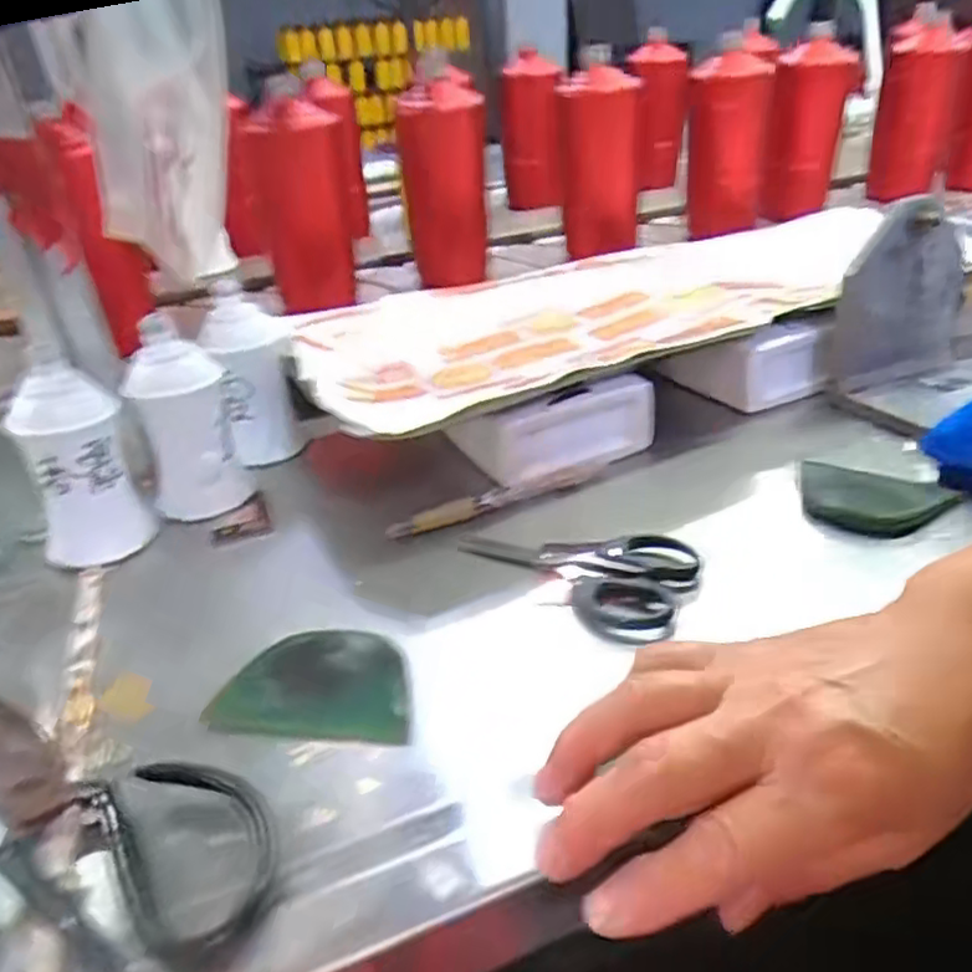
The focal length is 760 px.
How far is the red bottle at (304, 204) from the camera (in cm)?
69.5
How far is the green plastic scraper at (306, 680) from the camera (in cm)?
33.3
